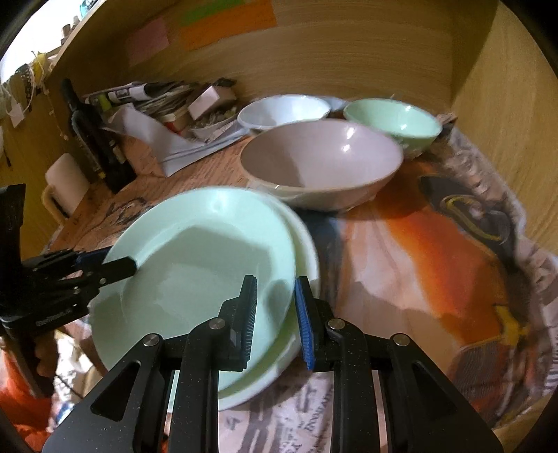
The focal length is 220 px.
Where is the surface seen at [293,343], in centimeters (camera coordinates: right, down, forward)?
(1.1, 5.9, 10.3)

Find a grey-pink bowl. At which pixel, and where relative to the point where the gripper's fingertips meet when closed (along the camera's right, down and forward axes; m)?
(321, 164), offset (0.059, -0.120, 0.126)

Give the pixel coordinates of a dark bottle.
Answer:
(94, 136)

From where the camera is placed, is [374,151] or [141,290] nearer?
[141,290]

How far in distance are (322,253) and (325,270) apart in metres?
0.017

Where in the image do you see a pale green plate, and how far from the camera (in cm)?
(206,258), 17.8 cm

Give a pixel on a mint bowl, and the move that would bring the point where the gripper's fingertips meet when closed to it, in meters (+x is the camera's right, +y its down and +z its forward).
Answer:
(391, 122), offset (0.191, -0.213, 0.151)

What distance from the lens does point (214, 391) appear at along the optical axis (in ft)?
0.166

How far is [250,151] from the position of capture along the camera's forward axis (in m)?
0.217

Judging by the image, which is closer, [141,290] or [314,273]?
[314,273]

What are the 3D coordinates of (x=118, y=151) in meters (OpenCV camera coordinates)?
(-0.312, -0.161, 0.330)

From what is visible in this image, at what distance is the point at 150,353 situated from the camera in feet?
0.190

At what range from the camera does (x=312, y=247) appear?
0.471 feet

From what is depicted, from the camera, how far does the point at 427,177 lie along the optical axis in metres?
0.209

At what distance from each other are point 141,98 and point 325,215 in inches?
15.56

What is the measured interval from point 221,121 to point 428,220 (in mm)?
362

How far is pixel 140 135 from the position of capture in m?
0.324

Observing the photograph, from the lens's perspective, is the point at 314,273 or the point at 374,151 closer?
the point at 314,273

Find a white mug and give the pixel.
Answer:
[63, 185]

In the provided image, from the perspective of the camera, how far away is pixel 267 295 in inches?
5.33

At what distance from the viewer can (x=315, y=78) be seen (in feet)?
1.041

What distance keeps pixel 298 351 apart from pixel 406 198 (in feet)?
0.606
